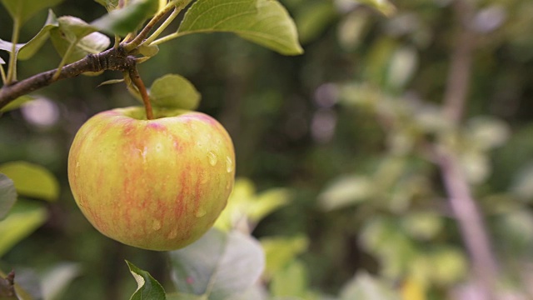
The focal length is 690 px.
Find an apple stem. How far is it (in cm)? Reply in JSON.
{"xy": [141, 91], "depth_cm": 31.4}
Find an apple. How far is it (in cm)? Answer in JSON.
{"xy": [151, 175], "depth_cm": 29.8}
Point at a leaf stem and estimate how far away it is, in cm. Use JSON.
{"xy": [13, 52], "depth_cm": 30.0}
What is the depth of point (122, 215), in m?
0.301
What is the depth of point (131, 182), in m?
0.297
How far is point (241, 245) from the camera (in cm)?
41.4
